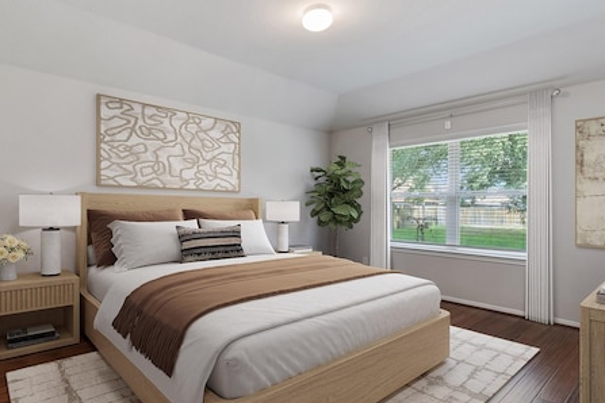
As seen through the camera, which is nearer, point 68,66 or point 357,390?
point 357,390

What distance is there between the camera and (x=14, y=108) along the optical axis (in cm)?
261

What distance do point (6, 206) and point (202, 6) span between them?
2.25 metres

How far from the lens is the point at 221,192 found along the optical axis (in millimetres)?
4072

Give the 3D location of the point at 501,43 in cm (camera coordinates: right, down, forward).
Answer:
(173, -140, 344)

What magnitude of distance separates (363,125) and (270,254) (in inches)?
106

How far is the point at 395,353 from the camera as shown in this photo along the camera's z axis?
2.07 metres

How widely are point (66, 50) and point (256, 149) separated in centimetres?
232

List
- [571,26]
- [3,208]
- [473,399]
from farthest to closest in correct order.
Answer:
[571,26], [3,208], [473,399]

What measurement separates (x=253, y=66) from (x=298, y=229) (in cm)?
236

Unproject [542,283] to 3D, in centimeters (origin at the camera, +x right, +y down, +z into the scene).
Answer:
(229, 81, 376)

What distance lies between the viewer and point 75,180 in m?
2.93

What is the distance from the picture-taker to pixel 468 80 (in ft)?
12.8

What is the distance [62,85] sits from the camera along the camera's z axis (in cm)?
287

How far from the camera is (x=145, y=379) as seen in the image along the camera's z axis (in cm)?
168

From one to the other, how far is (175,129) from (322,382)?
2968 mm

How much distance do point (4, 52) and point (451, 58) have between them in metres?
3.98

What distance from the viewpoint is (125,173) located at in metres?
3.24

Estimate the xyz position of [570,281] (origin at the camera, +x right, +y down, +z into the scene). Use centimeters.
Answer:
(249, 77, 369)

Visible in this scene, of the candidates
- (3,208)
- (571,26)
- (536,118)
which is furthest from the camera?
(536,118)

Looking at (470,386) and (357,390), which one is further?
(470,386)

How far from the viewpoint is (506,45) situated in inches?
136

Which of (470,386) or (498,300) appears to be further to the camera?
(498,300)
